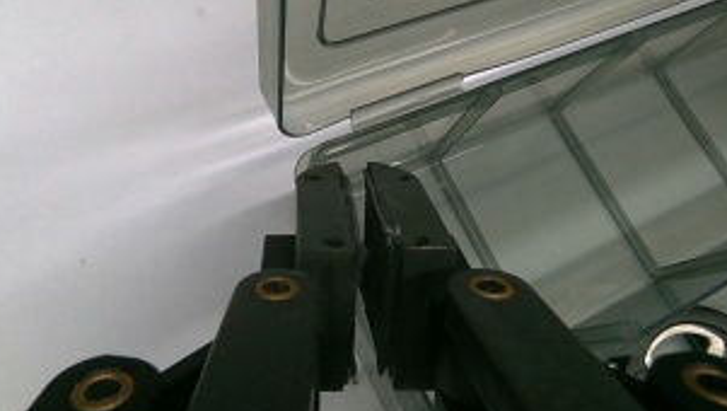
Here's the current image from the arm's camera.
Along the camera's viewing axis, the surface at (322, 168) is 11.7cm out.
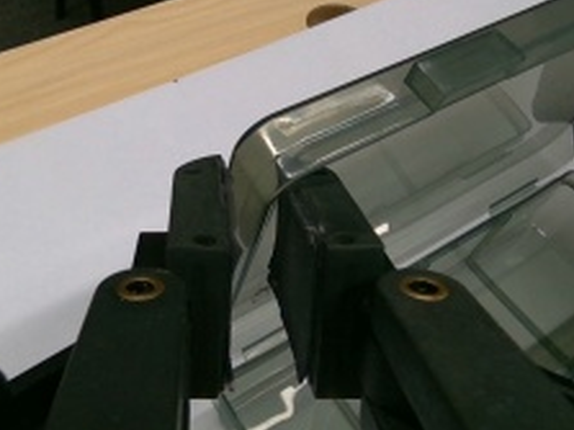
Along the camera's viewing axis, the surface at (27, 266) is 25.0cm out.
